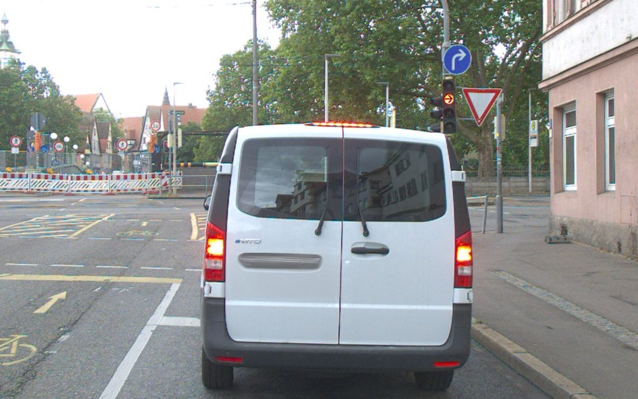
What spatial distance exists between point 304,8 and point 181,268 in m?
32.7

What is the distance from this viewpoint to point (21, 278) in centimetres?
1166

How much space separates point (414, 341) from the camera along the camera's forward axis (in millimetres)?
5497

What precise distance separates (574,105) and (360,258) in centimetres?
1427

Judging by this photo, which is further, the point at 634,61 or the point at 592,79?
the point at 592,79

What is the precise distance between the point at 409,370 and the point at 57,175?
4246cm

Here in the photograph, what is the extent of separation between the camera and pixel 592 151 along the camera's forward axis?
16642 millimetres

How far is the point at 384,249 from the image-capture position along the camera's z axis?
5.42 metres

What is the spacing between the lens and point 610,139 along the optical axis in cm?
1636

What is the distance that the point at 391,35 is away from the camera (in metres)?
41.6

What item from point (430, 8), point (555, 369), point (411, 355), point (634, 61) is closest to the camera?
point (411, 355)

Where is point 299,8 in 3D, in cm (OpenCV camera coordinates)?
(-103, -965, 4460)

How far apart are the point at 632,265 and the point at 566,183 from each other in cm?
577

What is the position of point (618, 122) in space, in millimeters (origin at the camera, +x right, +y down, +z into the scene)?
(5378, -1312, 15285)

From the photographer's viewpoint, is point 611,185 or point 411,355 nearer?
point 411,355

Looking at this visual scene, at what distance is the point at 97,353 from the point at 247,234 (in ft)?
8.47

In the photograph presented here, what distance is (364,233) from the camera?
546 centimetres

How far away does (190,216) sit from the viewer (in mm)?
25484

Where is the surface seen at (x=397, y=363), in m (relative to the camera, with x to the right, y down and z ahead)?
(0.50, 1.01, 5.47)

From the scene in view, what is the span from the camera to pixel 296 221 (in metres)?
5.45

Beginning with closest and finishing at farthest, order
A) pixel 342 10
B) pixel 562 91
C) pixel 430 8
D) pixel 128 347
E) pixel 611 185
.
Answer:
pixel 128 347 → pixel 611 185 → pixel 562 91 → pixel 342 10 → pixel 430 8

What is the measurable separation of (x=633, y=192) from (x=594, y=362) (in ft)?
27.9

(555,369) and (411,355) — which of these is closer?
(411,355)
